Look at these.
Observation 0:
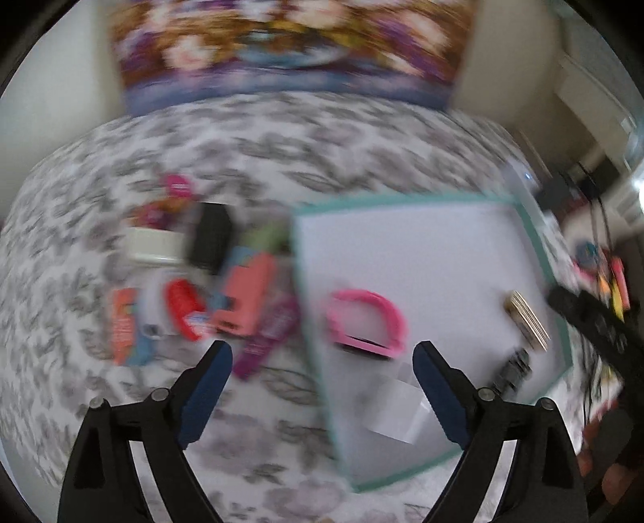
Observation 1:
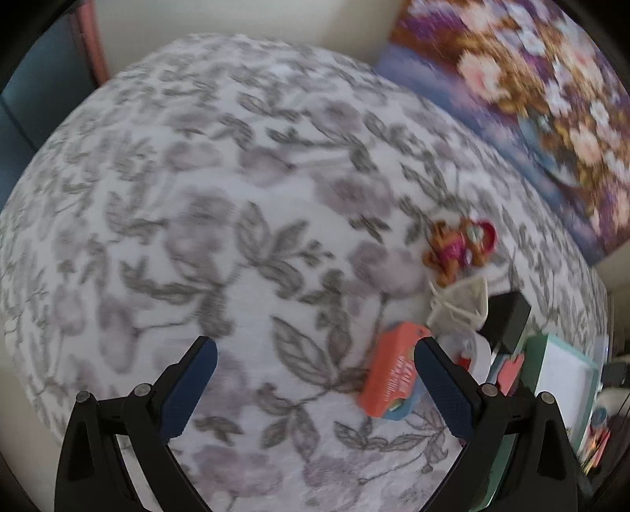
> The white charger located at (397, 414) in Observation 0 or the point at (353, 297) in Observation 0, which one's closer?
The white charger located at (397, 414) in Observation 0
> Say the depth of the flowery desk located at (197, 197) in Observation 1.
18.5 centimeters
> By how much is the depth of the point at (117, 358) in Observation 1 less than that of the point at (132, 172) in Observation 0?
10.8 centimeters
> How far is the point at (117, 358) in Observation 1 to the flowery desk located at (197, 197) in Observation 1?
15.3 centimeters
